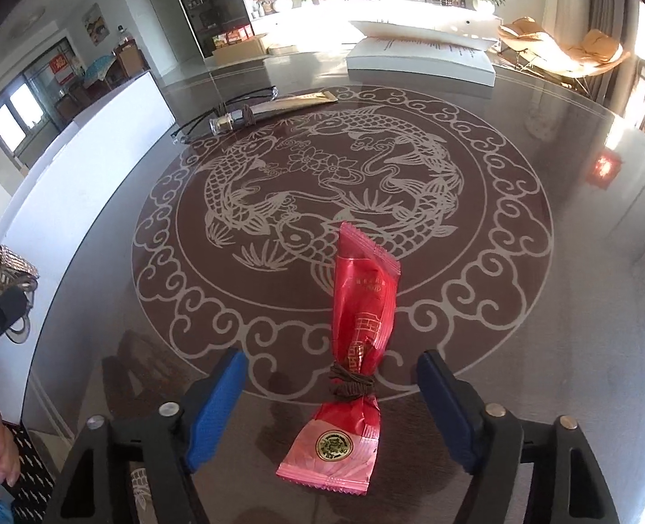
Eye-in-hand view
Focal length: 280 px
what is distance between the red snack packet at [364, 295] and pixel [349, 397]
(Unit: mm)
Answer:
Around 41 mm, point to point.
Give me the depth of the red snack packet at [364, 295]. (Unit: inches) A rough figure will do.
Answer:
The red snack packet at [364, 295] sits about 4 in away.
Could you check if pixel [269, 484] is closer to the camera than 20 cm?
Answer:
yes
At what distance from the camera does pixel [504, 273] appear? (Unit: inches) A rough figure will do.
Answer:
Close to 5 in.
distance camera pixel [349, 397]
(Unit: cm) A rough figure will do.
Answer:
It's 10 cm away.
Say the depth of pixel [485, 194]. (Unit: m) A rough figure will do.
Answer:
Depth: 0.16 m.
